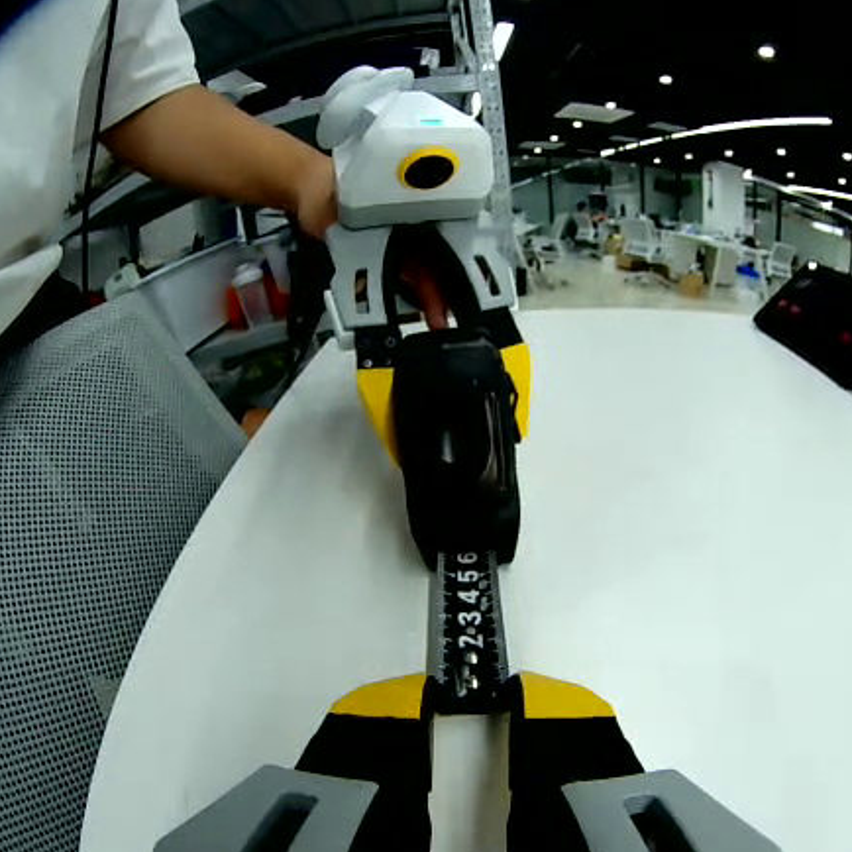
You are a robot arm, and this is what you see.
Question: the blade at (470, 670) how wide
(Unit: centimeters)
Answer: It measures about 2.5 centimeters.

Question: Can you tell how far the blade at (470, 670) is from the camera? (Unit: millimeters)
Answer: Maybe 115 millimeters.

